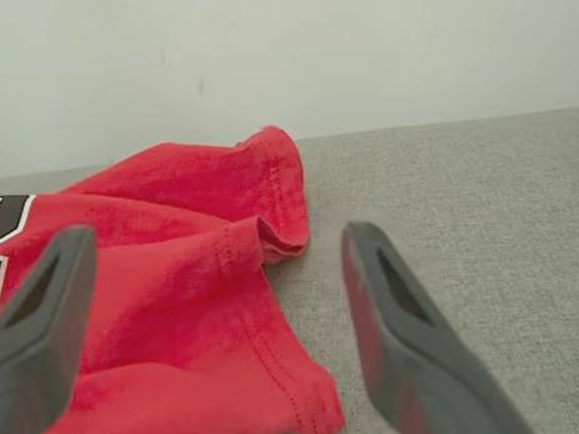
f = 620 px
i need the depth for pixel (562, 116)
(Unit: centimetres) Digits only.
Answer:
44.4
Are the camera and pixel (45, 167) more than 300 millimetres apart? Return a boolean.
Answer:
True
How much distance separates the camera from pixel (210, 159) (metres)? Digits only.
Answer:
0.326
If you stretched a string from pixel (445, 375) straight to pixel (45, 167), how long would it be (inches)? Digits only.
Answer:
26.4
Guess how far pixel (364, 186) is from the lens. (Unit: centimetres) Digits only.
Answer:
37.3
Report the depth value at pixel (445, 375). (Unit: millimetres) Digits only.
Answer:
83
